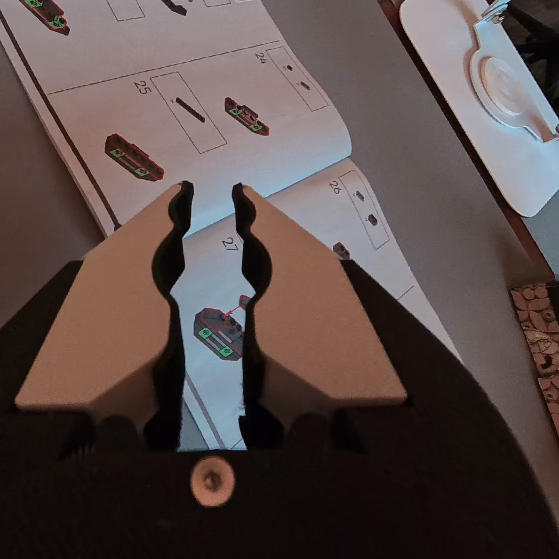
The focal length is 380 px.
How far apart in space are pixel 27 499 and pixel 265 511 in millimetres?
30

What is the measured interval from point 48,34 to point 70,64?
20mm

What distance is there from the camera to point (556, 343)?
0.320m

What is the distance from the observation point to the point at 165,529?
0.164 feet

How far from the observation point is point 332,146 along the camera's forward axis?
0.248 m

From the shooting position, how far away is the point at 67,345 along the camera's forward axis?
2.77 inches

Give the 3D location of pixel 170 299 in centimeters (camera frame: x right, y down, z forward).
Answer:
(-2.5, 0.4, 8.3)

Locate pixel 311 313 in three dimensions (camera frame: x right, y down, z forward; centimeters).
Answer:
(0.6, 0.6, 8.4)

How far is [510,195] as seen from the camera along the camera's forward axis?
36.0 cm

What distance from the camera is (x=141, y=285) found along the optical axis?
8.4cm

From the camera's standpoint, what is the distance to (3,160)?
0.148 m

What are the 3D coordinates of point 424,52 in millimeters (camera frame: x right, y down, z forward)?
(126, -204, 332)

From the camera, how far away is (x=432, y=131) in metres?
0.322

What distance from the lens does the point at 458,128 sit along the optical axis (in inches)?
13.71
